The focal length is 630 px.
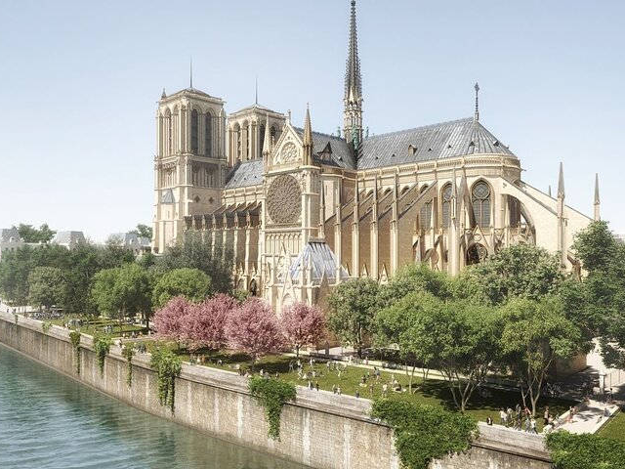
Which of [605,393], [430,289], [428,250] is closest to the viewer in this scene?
[605,393]

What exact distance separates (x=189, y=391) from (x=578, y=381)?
2762 centimetres

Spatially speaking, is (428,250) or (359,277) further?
(428,250)

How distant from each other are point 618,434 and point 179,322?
35691 millimetres

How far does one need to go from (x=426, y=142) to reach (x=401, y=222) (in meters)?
15.1

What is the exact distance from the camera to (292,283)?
5739 cm

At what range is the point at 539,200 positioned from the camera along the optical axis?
65.2 metres

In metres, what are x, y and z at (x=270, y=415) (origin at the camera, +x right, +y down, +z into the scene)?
(-2.77, 11.80, 40.76)

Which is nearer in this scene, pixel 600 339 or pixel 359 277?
pixel 600 339

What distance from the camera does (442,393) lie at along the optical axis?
39.7 meters

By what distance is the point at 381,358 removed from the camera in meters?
50.7

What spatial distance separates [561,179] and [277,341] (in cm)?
3215

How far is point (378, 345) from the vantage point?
44170 mm

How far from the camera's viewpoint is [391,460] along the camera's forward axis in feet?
113

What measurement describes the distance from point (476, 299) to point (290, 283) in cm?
1873

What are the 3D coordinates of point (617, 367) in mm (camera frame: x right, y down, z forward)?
(16660, 7279, 34346)

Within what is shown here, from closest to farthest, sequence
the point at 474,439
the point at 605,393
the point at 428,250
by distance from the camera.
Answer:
the point at 474,439, the point at 605,393, the point at 428,250

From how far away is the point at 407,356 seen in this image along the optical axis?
41.4 metres

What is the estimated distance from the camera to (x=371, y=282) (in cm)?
5133

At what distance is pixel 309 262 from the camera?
2282 inches

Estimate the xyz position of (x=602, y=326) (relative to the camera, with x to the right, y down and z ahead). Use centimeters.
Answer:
(1631, 520, 3544)

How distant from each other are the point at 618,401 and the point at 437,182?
38.7m

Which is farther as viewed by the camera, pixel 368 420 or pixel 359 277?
pixel 359 277
